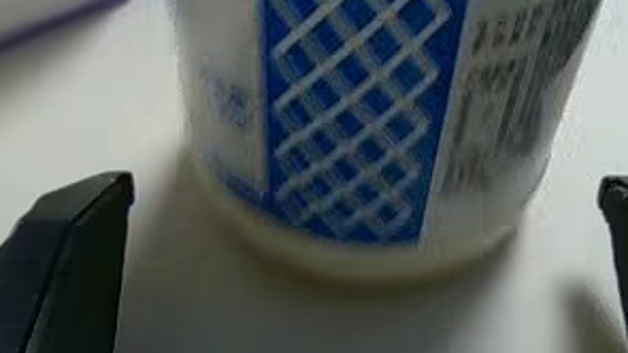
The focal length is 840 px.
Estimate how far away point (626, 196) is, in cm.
10.0
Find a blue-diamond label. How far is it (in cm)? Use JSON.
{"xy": [377, 92], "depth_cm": 8.9}
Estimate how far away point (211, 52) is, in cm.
9.6
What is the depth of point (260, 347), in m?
0.112
